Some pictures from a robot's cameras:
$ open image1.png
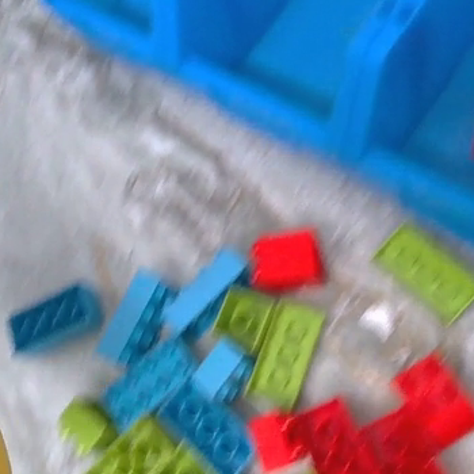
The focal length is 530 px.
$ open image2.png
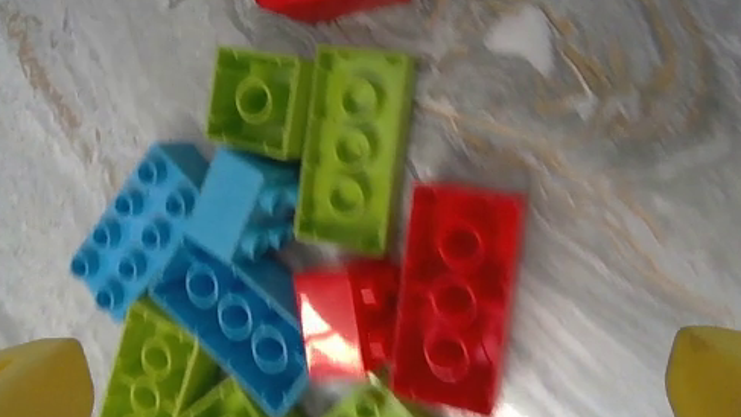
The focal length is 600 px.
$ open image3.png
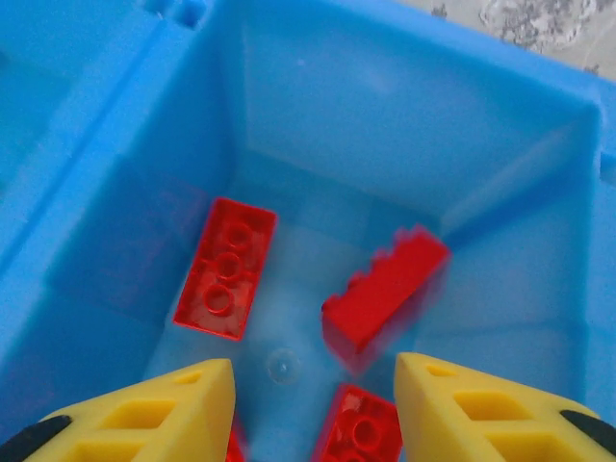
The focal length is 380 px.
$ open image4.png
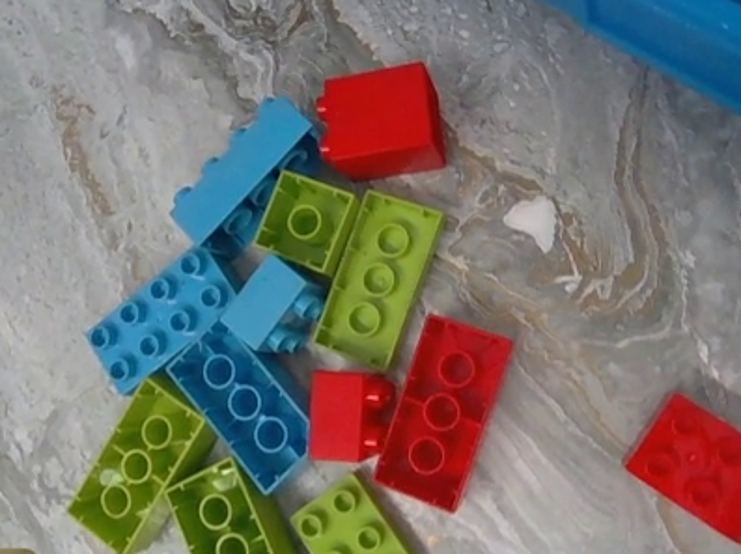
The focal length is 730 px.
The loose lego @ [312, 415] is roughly 0.03 m across.
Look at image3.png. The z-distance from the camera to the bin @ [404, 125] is 0.17 m.
